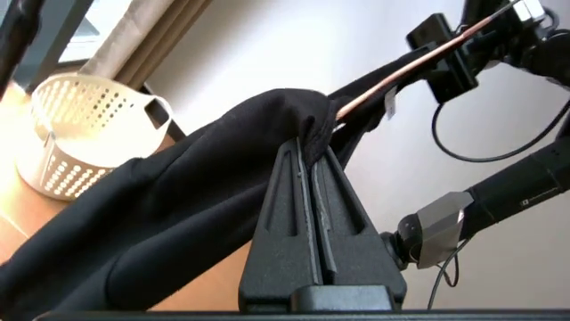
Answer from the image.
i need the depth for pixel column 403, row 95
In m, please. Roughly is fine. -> 1.2 meters
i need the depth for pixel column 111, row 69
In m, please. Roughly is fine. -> 1.2 meters
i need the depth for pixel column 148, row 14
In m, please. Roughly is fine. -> 1.0 meters
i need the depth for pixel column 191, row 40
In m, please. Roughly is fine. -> 1.3 meters
